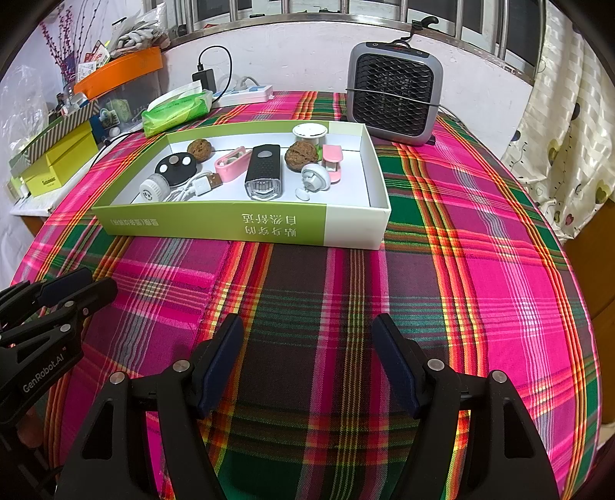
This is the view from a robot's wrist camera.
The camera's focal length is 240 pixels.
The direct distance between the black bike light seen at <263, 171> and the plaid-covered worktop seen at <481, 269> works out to 18.4 cm.
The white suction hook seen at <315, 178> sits 17.7 cm from the camera.
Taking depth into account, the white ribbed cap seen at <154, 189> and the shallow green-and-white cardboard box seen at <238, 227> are 10.5 cm apart.
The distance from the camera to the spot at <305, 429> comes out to 8.9 cm.
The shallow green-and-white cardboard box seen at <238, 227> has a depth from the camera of 14.7 cm.
